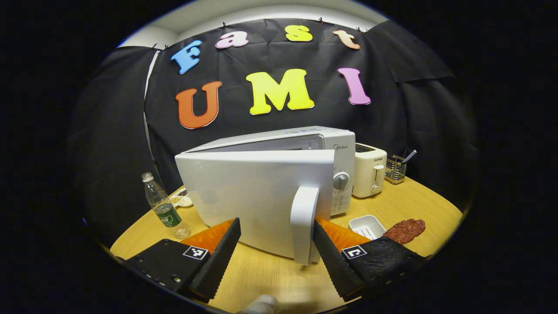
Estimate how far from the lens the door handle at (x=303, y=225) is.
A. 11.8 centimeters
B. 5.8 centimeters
A.
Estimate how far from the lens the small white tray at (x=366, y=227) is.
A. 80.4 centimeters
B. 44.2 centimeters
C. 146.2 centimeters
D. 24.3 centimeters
D.
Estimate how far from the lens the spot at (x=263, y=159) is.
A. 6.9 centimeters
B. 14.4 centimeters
B.
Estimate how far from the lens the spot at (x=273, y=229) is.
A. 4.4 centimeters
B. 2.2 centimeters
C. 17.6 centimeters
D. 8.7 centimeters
C.
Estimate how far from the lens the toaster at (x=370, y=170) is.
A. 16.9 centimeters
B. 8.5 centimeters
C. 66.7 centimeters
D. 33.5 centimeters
D.
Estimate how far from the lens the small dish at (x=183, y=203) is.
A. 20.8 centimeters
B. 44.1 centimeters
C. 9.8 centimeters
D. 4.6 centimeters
B.
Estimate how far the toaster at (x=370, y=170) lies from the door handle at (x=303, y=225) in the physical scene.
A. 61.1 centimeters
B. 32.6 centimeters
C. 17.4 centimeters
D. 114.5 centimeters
B.
